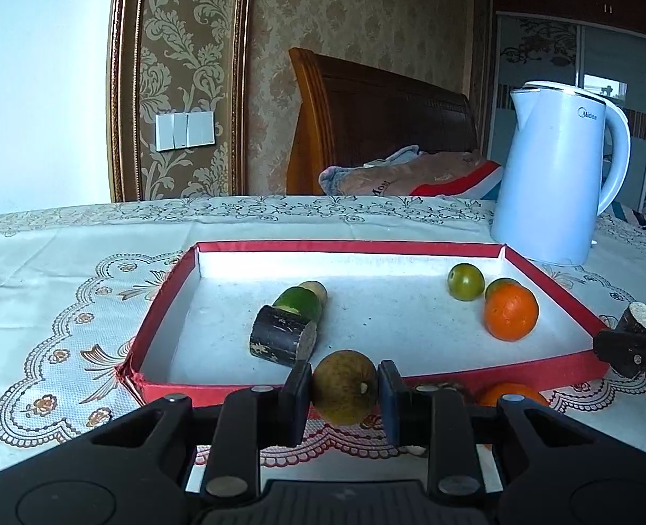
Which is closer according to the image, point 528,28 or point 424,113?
point 424,113

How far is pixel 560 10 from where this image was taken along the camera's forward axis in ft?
8.429

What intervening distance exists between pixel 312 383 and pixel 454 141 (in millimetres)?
2417

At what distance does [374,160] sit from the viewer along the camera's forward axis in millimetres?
1505

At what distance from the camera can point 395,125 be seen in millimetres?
1652

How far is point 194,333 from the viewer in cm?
27.7

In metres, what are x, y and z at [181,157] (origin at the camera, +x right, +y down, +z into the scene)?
(-0.360, -0.267, 0.939)

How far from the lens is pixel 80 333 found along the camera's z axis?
0.265 metres

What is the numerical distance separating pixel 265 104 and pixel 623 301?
1115 mm

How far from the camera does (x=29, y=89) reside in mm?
623

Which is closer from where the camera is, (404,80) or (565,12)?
(404,80)

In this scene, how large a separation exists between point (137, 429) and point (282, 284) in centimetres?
27.4

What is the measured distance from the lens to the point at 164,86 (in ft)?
2.726

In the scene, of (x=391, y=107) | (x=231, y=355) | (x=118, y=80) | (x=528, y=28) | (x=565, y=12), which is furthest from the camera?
(x=528, y=28)

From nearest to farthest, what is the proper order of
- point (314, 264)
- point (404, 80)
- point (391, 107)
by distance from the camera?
point (314, 264), point (391, 107), point (404, 80)

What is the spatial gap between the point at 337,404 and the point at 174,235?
388mm

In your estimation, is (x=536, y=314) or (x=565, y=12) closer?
(x=536, y=314)

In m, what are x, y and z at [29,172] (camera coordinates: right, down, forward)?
(-0.655, -0.204, 0.689)

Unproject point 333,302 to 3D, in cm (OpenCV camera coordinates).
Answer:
(0.9, 3.3, 32.9)

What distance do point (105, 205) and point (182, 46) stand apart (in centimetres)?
49.5

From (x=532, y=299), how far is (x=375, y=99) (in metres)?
1.414

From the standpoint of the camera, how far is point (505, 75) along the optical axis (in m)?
3.172

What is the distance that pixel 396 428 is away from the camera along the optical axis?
98 mm
